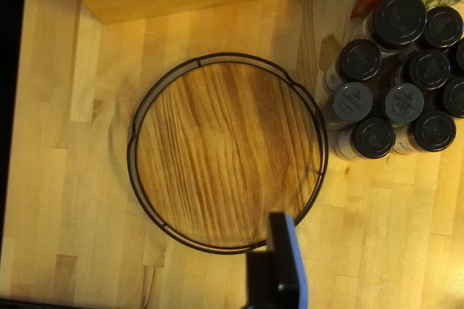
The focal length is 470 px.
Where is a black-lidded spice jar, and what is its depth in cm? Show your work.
Position in the image: (367, 138)
Edges: (363, 121), (365, 158)
Apparent size = √((365 - 363)² + (158 - 121)²) = 37 px
Actual size ≈ 3.9 cm
Distance from the camera = focal length × actual size / apparent size = 470 × 3.9 / 37 = 49.5 cm
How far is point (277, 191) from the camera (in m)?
0.59
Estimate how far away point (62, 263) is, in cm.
62.2
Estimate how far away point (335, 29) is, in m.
0.60
